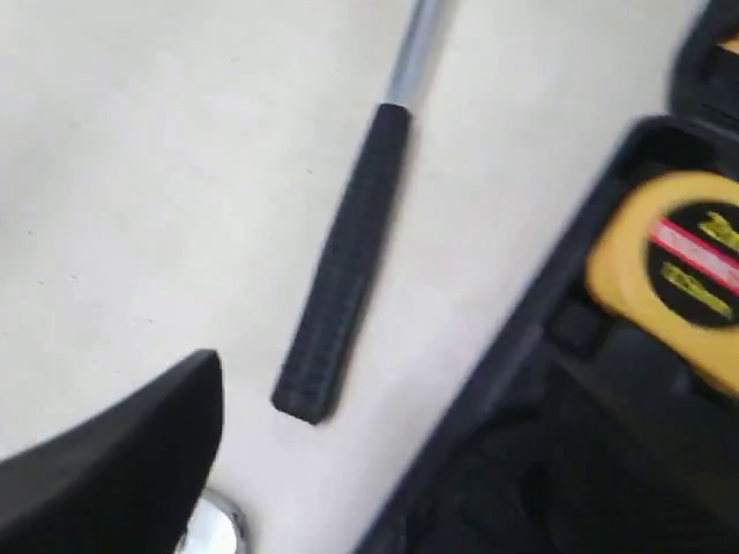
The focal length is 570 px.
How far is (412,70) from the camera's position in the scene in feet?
0.840

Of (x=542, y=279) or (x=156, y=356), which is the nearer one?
(x=542, y=279)

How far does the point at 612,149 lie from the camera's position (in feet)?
0.742

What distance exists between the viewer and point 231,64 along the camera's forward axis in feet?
0.917

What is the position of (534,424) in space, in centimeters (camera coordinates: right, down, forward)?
(5.4, 5.6, 18.7)

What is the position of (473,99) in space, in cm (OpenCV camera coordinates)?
(4.5, -6.6, 24.5)

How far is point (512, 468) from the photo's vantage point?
0.610 ft

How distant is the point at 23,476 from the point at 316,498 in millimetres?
168

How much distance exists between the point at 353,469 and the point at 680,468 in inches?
6.32

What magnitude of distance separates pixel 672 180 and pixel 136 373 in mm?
223

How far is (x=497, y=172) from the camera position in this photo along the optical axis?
9.28 inches

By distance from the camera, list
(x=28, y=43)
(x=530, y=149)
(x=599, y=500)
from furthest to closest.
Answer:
(x=28, y=43) → (x=530, y=149) → (x=599, y=500)

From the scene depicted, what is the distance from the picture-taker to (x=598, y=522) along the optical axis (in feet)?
0.327

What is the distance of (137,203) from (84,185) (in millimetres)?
32

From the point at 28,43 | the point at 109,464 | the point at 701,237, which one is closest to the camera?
the point at 109,464

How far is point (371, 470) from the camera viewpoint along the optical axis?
0.219 metres

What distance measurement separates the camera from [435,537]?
18.5 cm

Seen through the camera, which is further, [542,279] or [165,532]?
[542,279]

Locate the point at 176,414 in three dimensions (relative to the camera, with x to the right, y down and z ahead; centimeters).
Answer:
(-3.4, 2.9, 10.2)

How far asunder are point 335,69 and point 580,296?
151 millimetres

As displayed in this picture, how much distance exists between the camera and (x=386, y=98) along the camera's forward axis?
0.838 feet

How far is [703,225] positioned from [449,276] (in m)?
0.089

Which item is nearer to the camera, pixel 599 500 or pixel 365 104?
pixel 599 500
